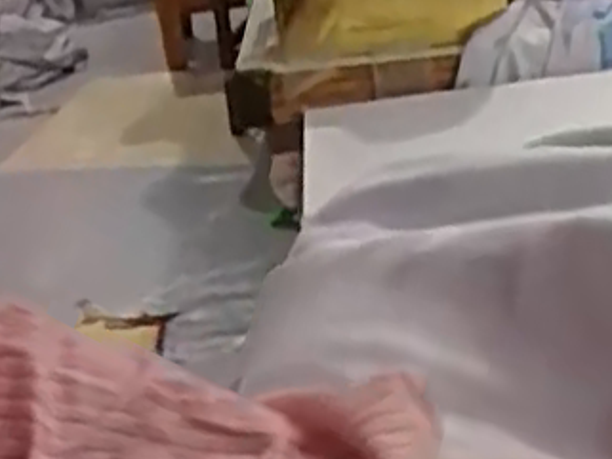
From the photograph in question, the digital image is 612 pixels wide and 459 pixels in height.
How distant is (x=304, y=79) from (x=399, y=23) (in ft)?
0.28

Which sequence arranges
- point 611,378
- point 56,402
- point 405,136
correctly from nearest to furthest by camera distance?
point 56,402 → point 611,378 → point 405,136

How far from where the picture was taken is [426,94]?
86.7 centimetres

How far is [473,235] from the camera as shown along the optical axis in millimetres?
518

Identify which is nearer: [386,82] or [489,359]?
[489,359]

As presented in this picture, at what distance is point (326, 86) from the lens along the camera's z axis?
2.960 feet

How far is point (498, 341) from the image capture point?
47.3 cm

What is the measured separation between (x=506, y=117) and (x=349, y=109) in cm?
11.6

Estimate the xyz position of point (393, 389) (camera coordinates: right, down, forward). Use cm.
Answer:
(2.9, 5.2, 38.2)

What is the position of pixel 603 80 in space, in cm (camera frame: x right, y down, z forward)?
(21.8, -10.9, 83.7)

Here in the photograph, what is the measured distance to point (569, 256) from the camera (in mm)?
461

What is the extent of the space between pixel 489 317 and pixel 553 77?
0.43m

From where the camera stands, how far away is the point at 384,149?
79.9 centimetres

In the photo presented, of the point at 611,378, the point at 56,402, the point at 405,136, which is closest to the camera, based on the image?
the point at 56,402

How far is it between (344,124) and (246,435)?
48.7cm

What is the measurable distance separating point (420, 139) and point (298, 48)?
0.548 ft

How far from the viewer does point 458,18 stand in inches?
35.09

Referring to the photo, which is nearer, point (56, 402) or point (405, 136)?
point (56, 402)

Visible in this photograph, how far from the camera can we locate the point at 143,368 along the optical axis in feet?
1.35

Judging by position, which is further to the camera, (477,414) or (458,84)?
(458,84)

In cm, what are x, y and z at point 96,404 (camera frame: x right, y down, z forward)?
(-6.9, 5.8, 40.0)

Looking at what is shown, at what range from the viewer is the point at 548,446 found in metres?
0.45

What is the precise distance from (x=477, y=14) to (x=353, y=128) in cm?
13.8
